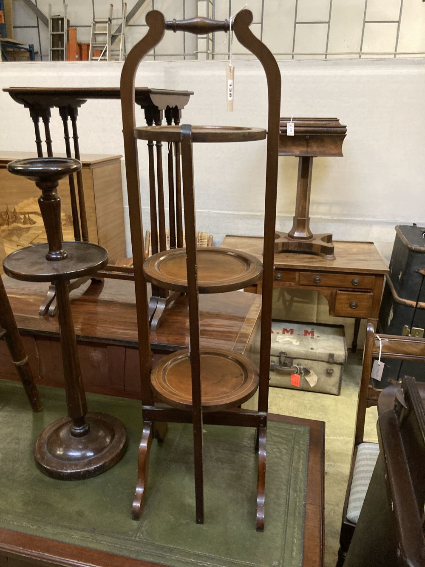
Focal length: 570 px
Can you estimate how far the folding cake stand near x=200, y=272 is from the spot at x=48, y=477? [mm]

approx. 530 millimetres

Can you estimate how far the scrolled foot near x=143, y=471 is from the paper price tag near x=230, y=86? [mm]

approx. 731 millimetres

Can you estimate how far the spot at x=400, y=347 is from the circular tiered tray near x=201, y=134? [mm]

approx. 688 millimetres

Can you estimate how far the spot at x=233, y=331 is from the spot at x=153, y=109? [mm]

approx. 550 millimetres

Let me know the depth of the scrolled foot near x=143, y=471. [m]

approx. 1.084 metres

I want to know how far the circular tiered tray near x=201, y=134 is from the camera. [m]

approx. 0.862 metres

